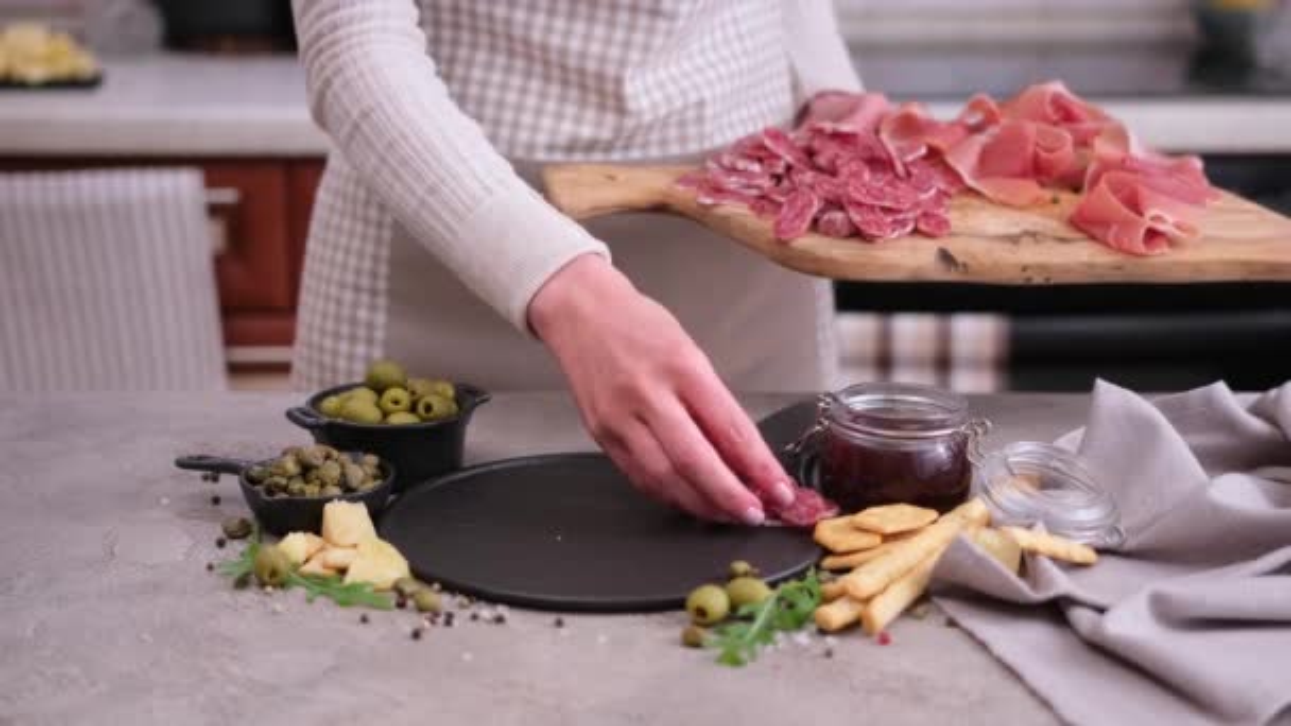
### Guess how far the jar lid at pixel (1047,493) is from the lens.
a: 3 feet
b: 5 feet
b

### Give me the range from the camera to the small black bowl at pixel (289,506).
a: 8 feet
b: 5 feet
b

